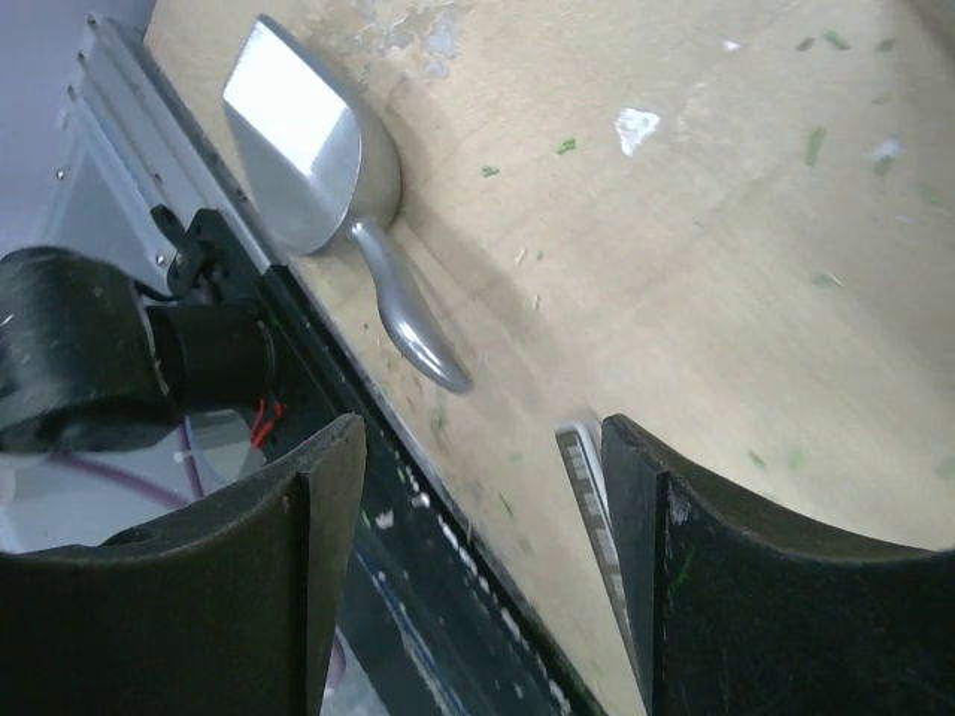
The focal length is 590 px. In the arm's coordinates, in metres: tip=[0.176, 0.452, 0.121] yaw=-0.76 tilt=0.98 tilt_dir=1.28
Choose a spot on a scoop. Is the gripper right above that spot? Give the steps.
Scoop: at (317, 149)
Where the gripper would land: (633, 392)
Error right in the picture ≈ -0.137 m
Error up in the picture ≈ 0.111 m
Picture right, in the arm's axes = (cos(yaw), sin(yaw)) = (cos(-0.76), sin(-0.76)) = (0.725, -0.689)
Picture up, in the arm's axes = (-sin(yaw), cos(yaw)) = (0.689, 0.725)
Move = error right * picture right + error up * picture up = -0.137 * (0.725, -0.689) + 0.111 * (0.689, 0.725) = (-0.023, 0.175) m
Target = tip + move = (0.176, 0.452) + (-0.023, 0.175) = (0.153, 0.627) m
Length of the move = sqrt((-0.023)^2 + 0.175^2) = 0.177 m
Lined up (within 0.02 m)? 0.177 >= 0.02, so no
